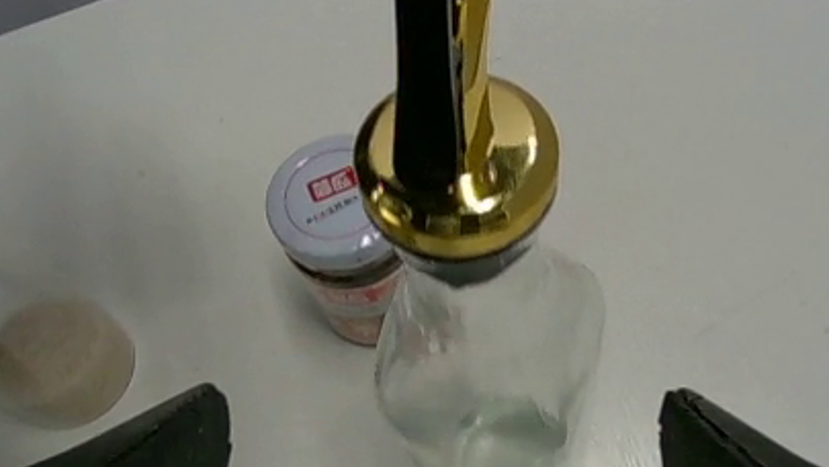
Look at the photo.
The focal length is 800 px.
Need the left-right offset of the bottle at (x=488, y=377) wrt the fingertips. 0.3 inches right
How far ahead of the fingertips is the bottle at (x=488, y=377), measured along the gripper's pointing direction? 1.1 inches
